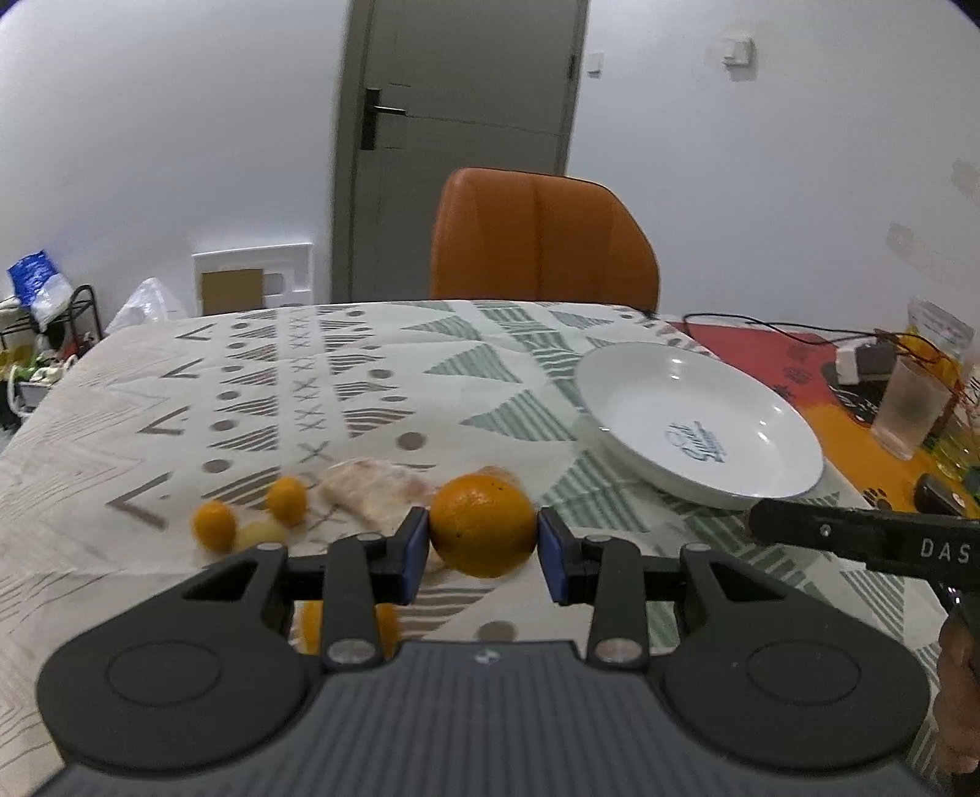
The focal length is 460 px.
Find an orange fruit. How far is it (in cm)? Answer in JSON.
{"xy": [481, 521], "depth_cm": 13.3}
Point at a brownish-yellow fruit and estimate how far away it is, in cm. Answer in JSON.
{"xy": [212, 524], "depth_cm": 19.3}
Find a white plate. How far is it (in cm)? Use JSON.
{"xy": [702, 430], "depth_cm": 34.6}
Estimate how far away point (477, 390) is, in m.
0.356
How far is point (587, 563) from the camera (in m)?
0.102
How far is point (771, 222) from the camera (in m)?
0.834
